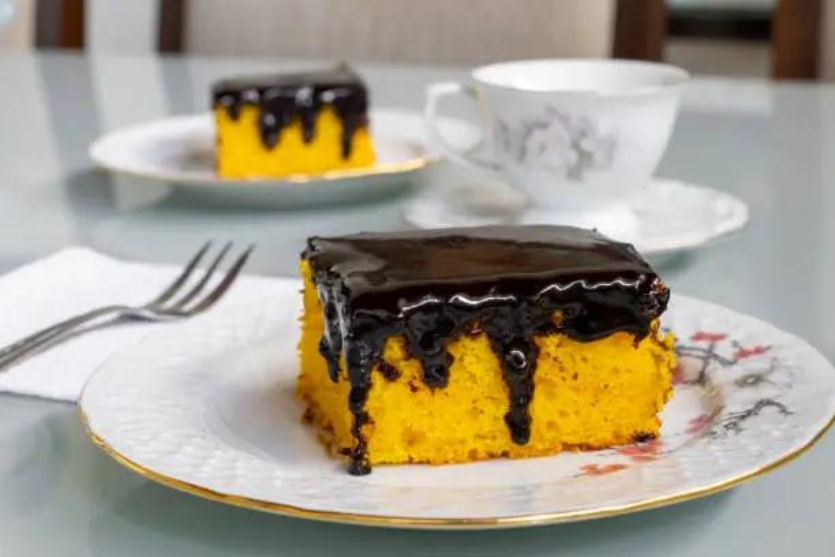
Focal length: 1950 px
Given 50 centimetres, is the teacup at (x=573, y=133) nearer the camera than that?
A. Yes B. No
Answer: B
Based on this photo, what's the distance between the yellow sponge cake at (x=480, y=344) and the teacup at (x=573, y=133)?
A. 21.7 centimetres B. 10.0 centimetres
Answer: A
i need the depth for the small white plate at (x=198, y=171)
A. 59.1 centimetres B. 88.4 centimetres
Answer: B
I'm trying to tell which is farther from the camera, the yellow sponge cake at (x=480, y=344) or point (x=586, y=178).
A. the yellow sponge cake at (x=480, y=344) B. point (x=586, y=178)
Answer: B
